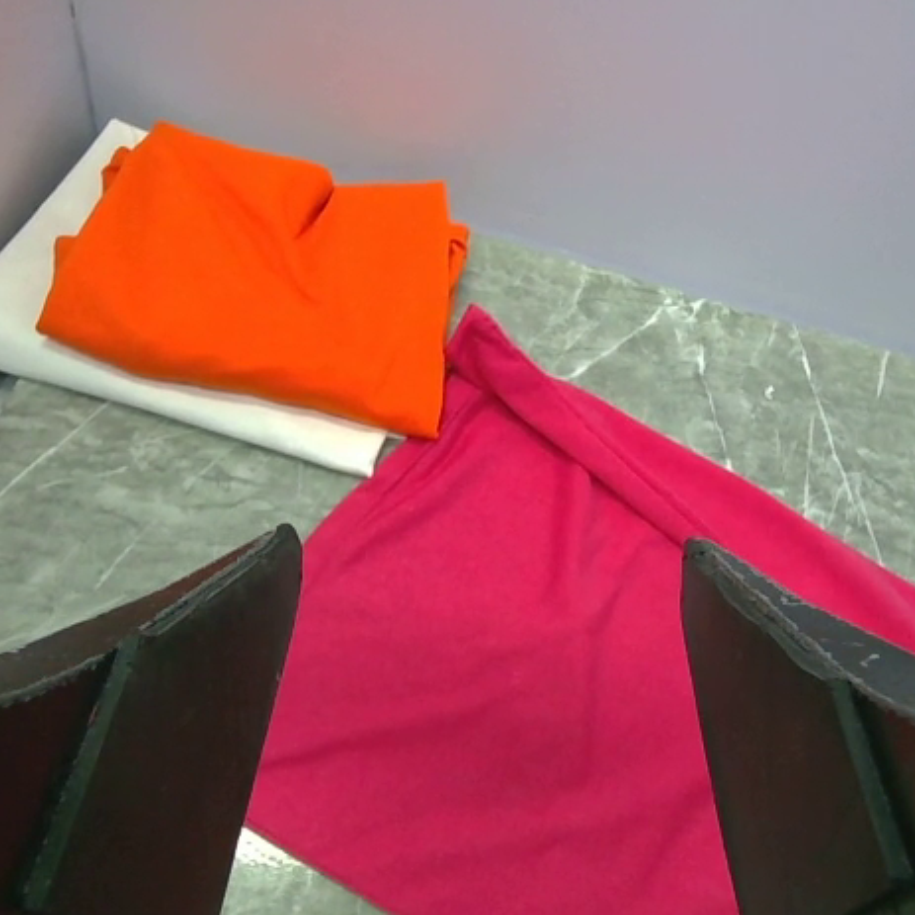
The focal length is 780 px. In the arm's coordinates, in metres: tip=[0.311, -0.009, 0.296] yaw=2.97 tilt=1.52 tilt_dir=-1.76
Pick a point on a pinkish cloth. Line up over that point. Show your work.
Pinkish cloth: pixel (485, 761)
Where the gripper would land: (353, 835)
Error right in the image: about 0.062 m
Error up in the image: about 0.038 m
Image right, in the arm's axes = (cos(yaw), sin(yaw)) = (cos(2.97), sin(2.97)) = (-0.985, 0.171)
Image up, in the arm's axes = (-sin(yaw), cos(yaw)) = (-0.171, -0.985)
Move = error right * image right + error up * image up = 0.062 * (-0.985, 0.171) + 0.038 * (-0.171, -0.985) = (-0.068, -0.027) m
Goal = tip + move = (0.311, -0.009) + (-0.068, -0.027) = (0.243, -0.036) m
Distance to move = sqrt((-0.068)^2 + (-0.027)^2) = 0.073 m
Already lined up (within 0.02 m)? 0.073 >= 0.02, so no
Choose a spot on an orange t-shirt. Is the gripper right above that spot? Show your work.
Orange t-shirt: pixel (226, 269)
Where the gripper would land: (353, 835)
Error right in the image: about -0.124 m
Error up in the image: about 0.300 m
Image right, in the arm's axes = (cos(yaw), sin(yaw)) = (cos(2.97), sin(2.97)) = (-0.985, 0.171)
Image up, in the arm's axes = (-sin(yaw), cos(yaw)) = (-0.171, -0.985)
Move = error right * image right + error up * image up = -0.124 * (-0.985, 0.171) + 0.300 * (-0.171, -0.985) = (0.071, -0.317) m
Goal = tip + move = (0.311, -0.009) + (0.071, -0.317) = (0.382, -0.326) m
Distance to move = sqrt(0.071^2 + (-0.317)^2) = 0.325 m
Lined up (within 0.02 m)? 0.325 >= 0.02, so no
